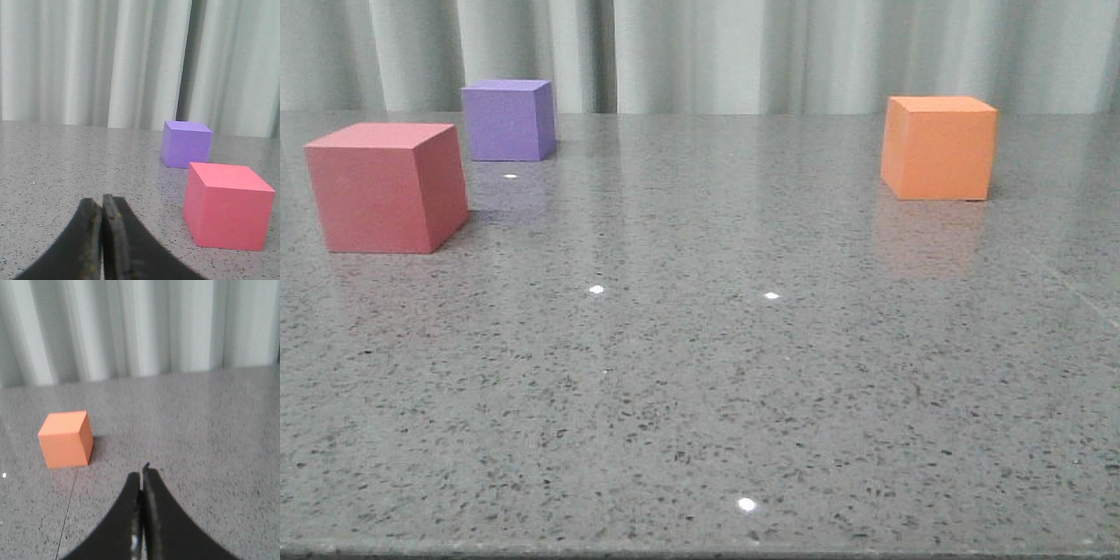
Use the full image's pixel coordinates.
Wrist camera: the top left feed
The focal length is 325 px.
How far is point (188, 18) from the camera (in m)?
0.66
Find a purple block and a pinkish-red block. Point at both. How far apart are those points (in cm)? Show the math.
Purple block: at (185, 143), depth ≈ 47.8 cm
Pinkish-red block: at (227, 205), depth ≈ 28.5 cm
Difference across the image ≈ 5.6 cm
Depth difference = 47.8 − 28.5 = 19.3 cm
Straight-line distance = √(difference across the image² + depth difference²) = √(5.6² + 19.3²) = 20.1 cm
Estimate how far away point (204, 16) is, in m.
0.66
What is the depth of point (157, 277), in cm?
6.7
